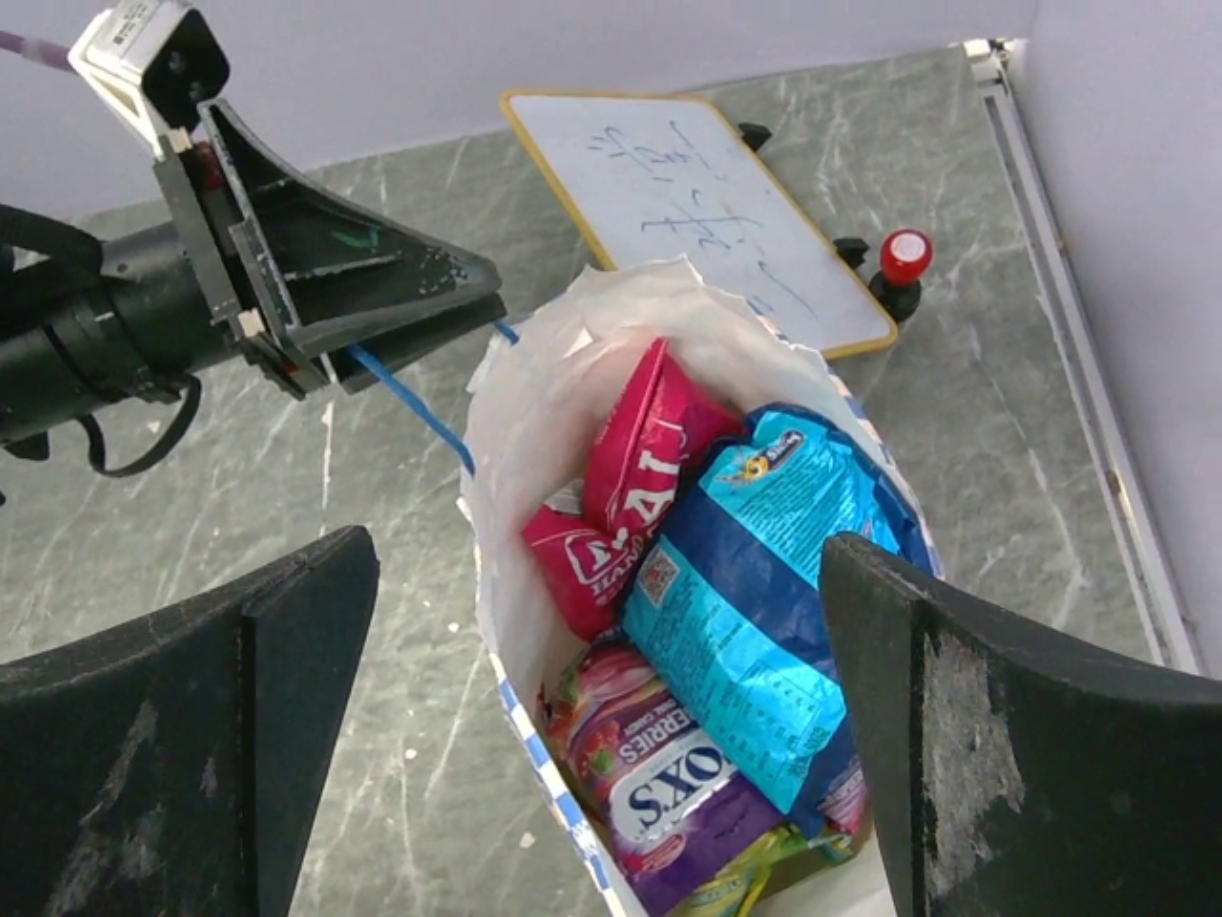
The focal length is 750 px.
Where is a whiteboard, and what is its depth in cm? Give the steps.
Location: (707, 220)
Endpoints: (512, 123), (919, 292)
Size in the image = √((919 − 512)² + (292 − 123)²) = 441 px
Real size ≈ 32.9 cm
Depth = focal length × real size / size in the image = 750 × 32.9 / 441 = 56.0 cm
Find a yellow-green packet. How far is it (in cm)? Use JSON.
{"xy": [736, 883], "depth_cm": 38.2}
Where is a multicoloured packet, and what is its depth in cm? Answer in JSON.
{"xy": [659, 784], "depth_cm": 39.8}
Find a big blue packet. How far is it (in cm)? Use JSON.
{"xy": [764, 631], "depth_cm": 40.1}
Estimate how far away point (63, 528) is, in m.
0.668
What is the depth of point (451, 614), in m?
0.577
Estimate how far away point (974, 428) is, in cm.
55.5
